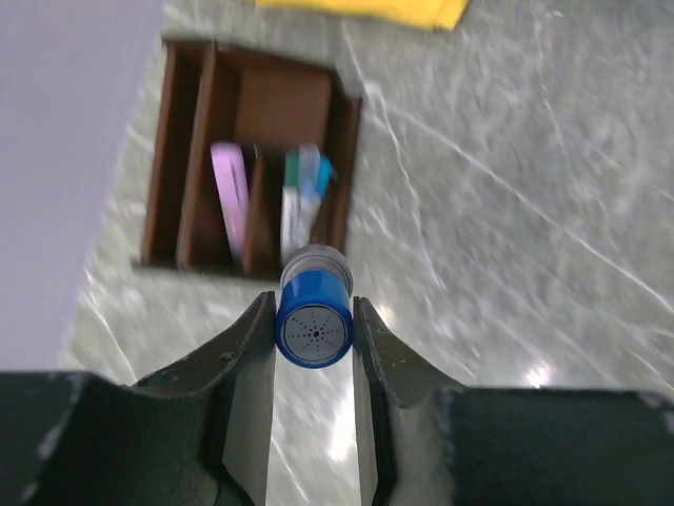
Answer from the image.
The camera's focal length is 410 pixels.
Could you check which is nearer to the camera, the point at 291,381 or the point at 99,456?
The point at 99,456.
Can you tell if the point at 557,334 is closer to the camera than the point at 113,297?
Yes.
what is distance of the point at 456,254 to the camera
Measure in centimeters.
Around 39.9 centimetres.
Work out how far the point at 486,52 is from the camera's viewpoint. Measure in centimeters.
Around 39.9 centimetres.
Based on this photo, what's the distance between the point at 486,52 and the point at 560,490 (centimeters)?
Around 44.7 centimetres.
